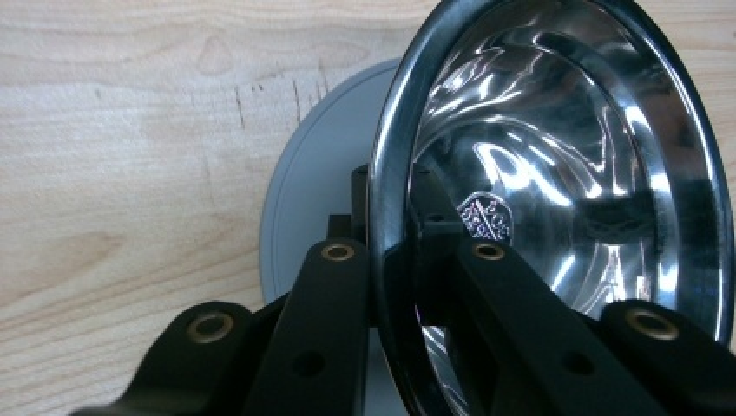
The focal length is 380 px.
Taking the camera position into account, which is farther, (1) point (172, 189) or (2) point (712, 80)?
(2) point (712, 80)

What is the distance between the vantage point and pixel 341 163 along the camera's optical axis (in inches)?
5.48

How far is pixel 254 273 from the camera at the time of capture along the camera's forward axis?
12.9 cm

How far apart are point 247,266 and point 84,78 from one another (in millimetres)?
82

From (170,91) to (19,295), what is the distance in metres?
0.077

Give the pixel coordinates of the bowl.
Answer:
(556, 163)

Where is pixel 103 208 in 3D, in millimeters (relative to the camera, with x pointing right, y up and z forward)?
(-84, 0, 119)

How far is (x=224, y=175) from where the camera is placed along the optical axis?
0.430ft

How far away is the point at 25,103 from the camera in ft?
0.385

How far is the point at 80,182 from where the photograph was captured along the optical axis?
0.118 metres

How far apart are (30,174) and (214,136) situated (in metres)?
0.055

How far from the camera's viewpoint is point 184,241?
124 mm

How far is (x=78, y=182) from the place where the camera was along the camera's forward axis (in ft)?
0.387

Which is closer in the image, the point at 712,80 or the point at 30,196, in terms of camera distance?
the point at 30,196

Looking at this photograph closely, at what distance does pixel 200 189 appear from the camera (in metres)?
0.128

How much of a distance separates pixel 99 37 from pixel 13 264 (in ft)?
0.254

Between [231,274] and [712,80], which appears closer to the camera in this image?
[231,274]

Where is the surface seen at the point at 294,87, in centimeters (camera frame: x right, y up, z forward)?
(-2.8, 4.6, 14.3)
